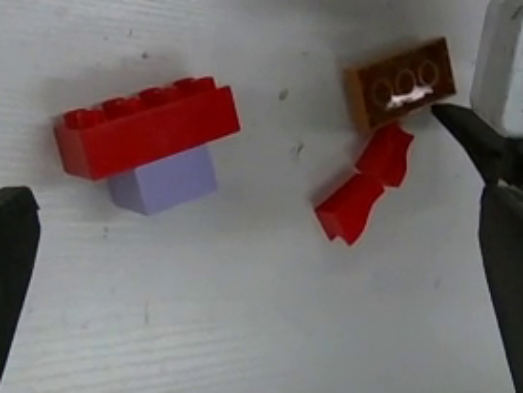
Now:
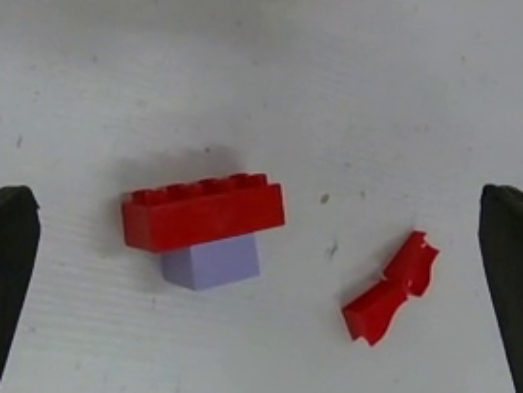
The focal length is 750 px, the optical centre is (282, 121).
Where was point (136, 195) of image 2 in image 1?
[68, 117]
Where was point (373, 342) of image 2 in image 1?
[351, 241]
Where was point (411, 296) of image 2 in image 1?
[388, 188]
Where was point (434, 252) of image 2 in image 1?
[408, 138]
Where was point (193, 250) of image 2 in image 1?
[139, 173]
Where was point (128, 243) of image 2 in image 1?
[68, 171]
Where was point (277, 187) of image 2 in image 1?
[227, 91]
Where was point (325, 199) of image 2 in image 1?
[284, 95]
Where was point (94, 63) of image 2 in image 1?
out of view
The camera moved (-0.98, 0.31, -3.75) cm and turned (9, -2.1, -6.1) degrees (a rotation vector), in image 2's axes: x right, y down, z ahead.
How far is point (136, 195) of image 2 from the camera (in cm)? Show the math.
Same point in image 1: (68, 117)
Lens distortion: small
With the camera's turn undone = (68, 117) rotated by (-9, 2.1, 6.1) degrees = (91, 214)
Shift in x = 91 - 136 = -45 px
Pixels from centre = 91 - 282 = -191 px
Depth = (focal length * move right - pixels from centre * move ahead) / shift = (750 * (-0.98) - (-191) * (-3.75)) / (-45) = (-735 - 716.25) / (-45) = -1451.25 / (-45) = 32.2 cm
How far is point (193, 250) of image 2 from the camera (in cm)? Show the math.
Same point in image 1: (139, 173)
Lens distortion: small
With the camera's turn undone = (139, 173) rotated by (-9, 2.1, 6.1) degrees = (153, 278)
Shift in x = 153 - 193 = -40 px
Pixels from centre = 153 - 282 = -129 px
Depth = (focal length * move right - pixels from centre * move ahead) / shift = (750 * (-0.98) - (-129) * (-3.75)) / (-40) = (-735 - 483.75) / (-40) = -1218.75 / (-40) = 30.5 cm
